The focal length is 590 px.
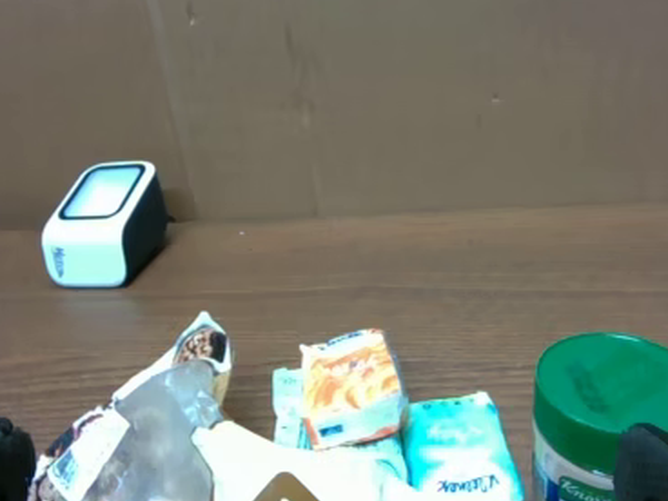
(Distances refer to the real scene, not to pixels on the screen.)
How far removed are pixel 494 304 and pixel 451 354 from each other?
71mm

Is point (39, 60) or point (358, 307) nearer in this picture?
point (358, 307)

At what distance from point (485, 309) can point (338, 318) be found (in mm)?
114

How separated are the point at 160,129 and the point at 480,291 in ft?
1.301

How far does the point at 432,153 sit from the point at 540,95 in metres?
0.116

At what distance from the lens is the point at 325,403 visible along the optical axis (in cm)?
30.1

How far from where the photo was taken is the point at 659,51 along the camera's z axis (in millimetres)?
513

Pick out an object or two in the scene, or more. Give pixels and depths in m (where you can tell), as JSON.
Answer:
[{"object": "tissue pack", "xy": [465, 467], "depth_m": 0.284}, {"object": "brown cardboard wall", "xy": [487, 58], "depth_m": 0.547}, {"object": "packet", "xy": [353, 387], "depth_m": 0.308}, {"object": "jar", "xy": [614, 438]}, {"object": "scanner", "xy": [104, 224], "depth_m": 0.559}, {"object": "bag", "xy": [186, 483], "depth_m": 0.268}]

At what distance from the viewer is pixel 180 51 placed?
60.7 centimetres

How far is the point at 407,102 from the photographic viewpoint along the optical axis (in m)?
0.582

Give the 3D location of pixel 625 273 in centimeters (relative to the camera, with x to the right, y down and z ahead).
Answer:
(23.2, 1.8, 46.7)

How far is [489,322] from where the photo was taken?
43.5 cm

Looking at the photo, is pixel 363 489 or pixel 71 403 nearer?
pixel 363 489

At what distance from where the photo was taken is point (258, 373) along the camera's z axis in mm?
420

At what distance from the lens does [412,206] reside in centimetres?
63.3

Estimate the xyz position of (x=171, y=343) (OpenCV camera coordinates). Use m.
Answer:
(-0.129, 0.074, 0.469)

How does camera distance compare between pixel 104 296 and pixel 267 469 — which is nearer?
pixel 267 469

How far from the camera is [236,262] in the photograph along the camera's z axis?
58.4cm
